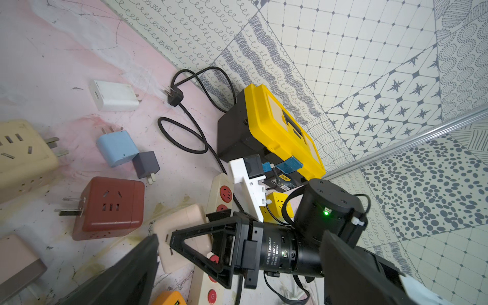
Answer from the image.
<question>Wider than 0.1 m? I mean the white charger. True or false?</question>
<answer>false</answer>
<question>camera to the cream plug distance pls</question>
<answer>~0.219 m</answer>
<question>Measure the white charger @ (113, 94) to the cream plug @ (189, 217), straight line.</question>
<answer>~0.240 m</answer>
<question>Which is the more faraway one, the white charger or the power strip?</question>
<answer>the power strip</answer>
